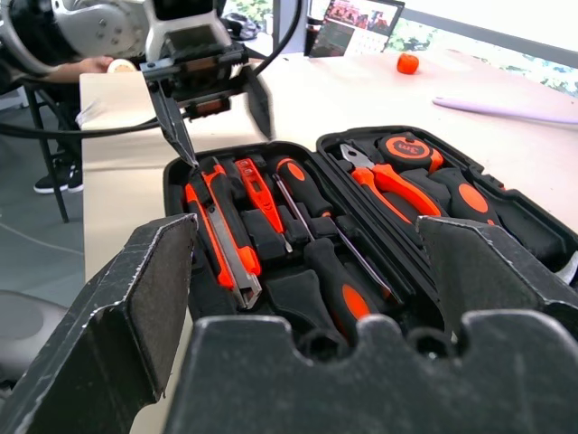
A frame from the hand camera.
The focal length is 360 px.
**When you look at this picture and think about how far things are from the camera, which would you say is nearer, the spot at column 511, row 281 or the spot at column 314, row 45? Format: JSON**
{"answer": "spot at column 511, row 281"}

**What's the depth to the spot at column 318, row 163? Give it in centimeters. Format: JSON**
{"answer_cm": 33.2}

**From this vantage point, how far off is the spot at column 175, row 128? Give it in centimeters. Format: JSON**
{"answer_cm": 24.8}

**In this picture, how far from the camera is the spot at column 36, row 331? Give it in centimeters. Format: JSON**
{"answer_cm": 36.3}

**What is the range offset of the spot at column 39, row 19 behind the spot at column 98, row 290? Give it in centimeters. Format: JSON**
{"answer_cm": 21.6}

